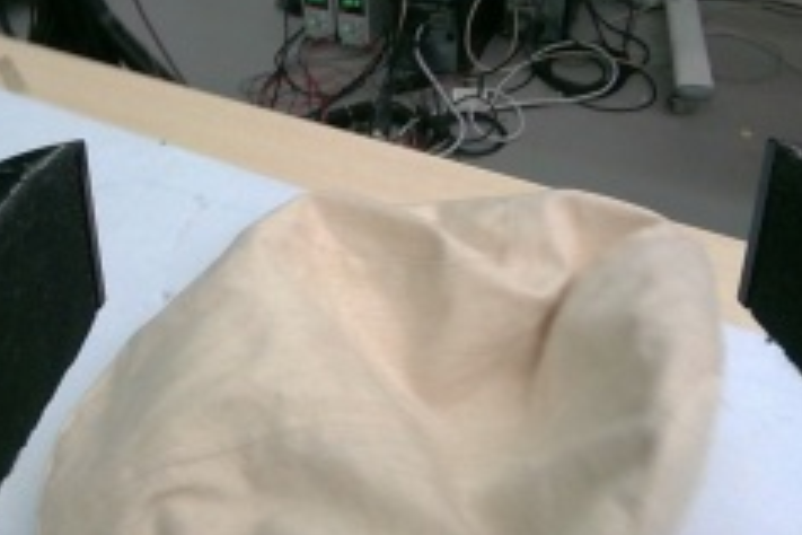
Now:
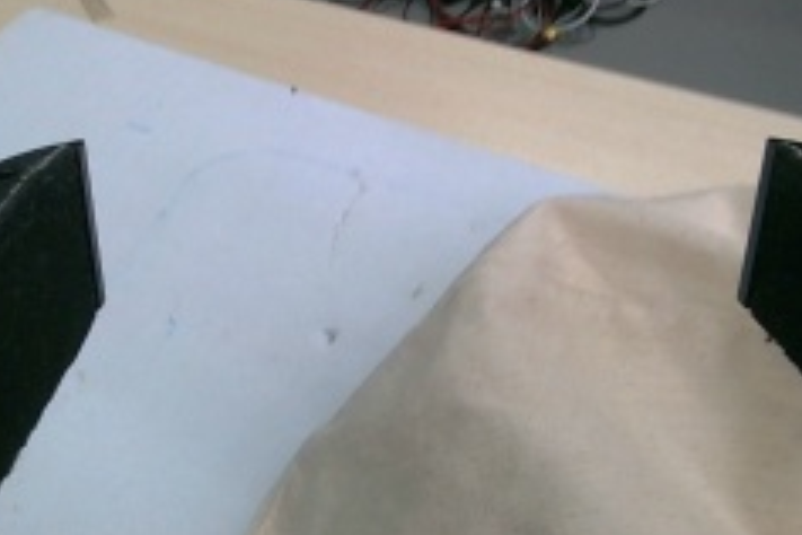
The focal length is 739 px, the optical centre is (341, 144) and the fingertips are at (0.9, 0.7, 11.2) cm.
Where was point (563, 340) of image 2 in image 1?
[305, 272]
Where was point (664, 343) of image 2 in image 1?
[373, 280]
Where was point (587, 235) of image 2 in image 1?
[332, 215]
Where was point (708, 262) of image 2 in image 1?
[401, 229]
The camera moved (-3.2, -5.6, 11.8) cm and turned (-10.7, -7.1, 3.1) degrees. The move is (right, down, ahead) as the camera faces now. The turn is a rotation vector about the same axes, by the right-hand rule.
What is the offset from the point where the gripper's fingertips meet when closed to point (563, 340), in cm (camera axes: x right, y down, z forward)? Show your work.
Same point in image 1: (305, 272)
Lens distortion: small
Without the rotation = (305, 272) rotated by (10.7, 7.1, -3.1) degrees = (400, 132)
Shift in y = 132 - 340 = -208 px
Pixels from centre = 132 - 144 = -12 px
Depth = (focal length * move down - pixels from centre * move ahead) / shift = (739 * (-5.6) - (-12) * 11.8) / (-208) = (-4138.4 - (-141.6)) / (-208) = -3996.8 / (-208) = 19.2 cm
Right of the camera = (x - centre x) * depth / focal length = (563 - 341) * 19.2 / 739 = 5.8 cm
Down from the camera = (y - centre y) * depth / focal length = (340 - 144) * 19.2 / 739 = 5.1 cm
From the fingertips = (right, down, depth) - fingertips = (5.8, 5.1, 19.2) - (0.9, 0.7, 11.2) = (4.9, 4.4, 8.0) cm
Between the fingers? no
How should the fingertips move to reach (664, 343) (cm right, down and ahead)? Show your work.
Same point in image 1: (373, 280)
Lens distortion: small
Without the rotation = (373, 280) rotated by (10.7, 7.1, -3.1) degrees = (468, 137)
Shift in y = 137 - 343 = -206 px
Pixels from centre = 137 - 144 = -7 px
Depth = (focal length * move down - pixels from centre * move ahead) / shift = (739 * (-5.6) - (-7) * 11.8) / (-206) = (-4138.4 - (-82.6)) / (-206) = -4055.8 / (-206) = 19.7 cm
Right of the camera = (x - centre x) * depth / focal length = (664 - 341) * 19.7 / 739 = 8.6 cm
Down from the camera = (y - centre y) * depth / focal length = (343 - 144) * 19.7 / 739 = 5.3 cm
From the fingertips = (right, down, depth) - fingertips = (8.6, 5.3, 19.7) - (0.9, 0.7, 11.2) = (7.7, 4.6, 8.5) cm
Between the fingers? no
